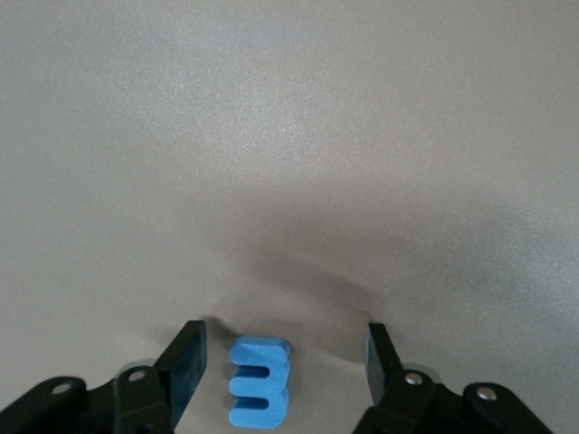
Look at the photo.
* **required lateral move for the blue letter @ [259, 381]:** left
